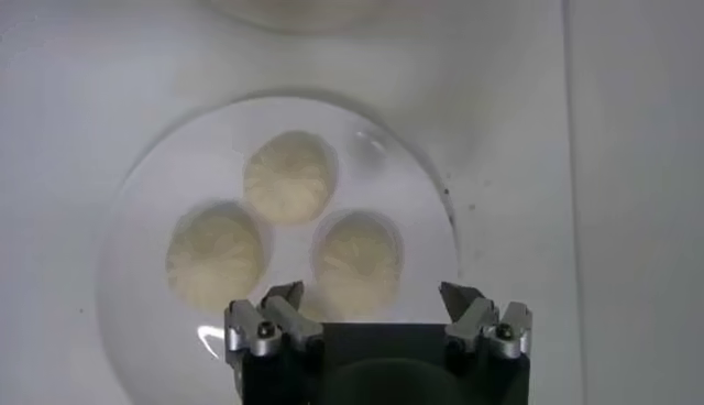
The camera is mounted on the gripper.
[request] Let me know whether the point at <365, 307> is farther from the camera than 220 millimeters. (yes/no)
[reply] Yes.
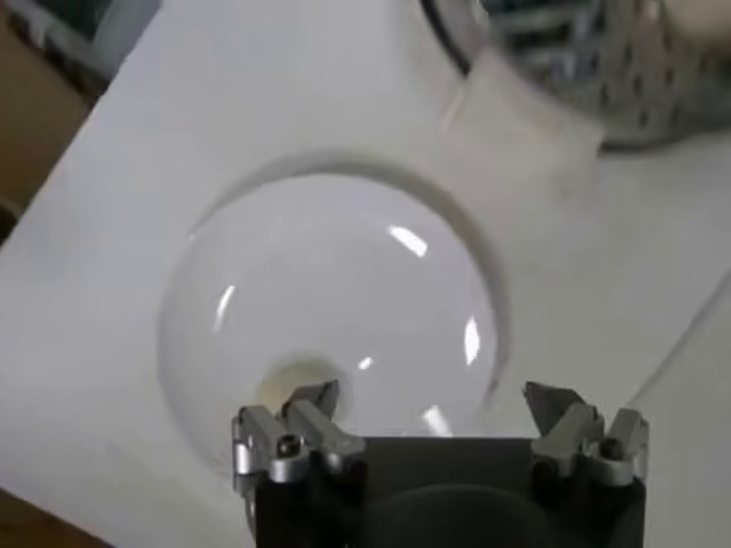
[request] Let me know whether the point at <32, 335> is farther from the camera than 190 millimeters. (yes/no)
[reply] Yes.
